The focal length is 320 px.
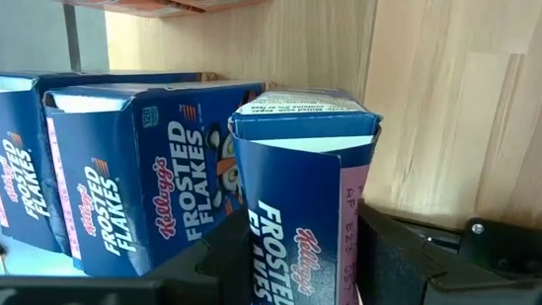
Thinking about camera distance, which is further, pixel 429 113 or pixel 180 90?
pixel 429 113

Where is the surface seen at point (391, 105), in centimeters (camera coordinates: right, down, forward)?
(12.1, -4.7, 31.8)

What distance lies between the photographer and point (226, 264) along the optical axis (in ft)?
0.208

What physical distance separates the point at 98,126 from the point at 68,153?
18mm

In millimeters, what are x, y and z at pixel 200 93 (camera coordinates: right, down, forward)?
(-27, -23, 125)

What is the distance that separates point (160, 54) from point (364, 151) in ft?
0.645

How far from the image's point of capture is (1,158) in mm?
121

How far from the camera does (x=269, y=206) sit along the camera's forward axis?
79 millimetres

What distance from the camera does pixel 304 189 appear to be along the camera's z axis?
7.5cm

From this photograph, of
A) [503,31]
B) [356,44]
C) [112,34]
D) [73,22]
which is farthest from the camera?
[73,22]

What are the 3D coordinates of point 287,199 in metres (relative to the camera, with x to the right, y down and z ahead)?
(0.004, 0.011, 0.077)

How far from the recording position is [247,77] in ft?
0.684

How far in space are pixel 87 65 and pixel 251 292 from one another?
1.866 meters

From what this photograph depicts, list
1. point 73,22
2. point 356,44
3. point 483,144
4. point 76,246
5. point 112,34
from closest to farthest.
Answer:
point 76,246, point 356,44, point 112,34, point 483,144, point 73,22

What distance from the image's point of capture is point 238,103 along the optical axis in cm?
14.5

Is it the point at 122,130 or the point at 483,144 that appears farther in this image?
the point at 483,144

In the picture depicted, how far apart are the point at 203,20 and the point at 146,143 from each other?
0.439 ft

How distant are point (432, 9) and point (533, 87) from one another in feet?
0.360

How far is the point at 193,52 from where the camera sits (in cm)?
21.8

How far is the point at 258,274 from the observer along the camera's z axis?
0.085 meters

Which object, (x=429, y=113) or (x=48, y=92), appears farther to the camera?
(x=429, y=113)

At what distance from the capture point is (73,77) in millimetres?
121

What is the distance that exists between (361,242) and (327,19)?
0.138m
